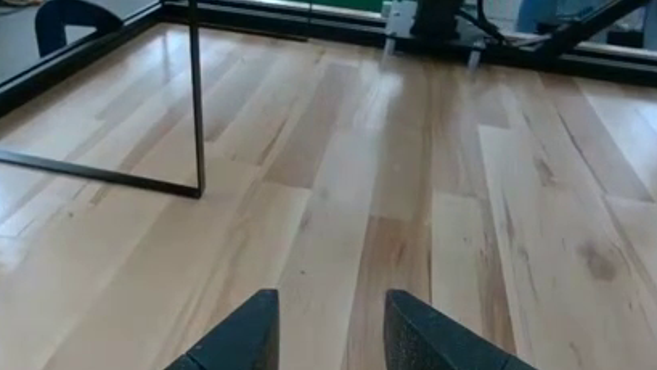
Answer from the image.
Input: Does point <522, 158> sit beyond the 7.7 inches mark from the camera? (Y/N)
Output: Y.
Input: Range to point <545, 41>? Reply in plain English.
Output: It's about 27.0 inches away.
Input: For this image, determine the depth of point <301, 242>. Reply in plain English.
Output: I'd say 13.0 inches.
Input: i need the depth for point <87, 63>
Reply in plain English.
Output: It's roughly 21.8 inches from the lens.
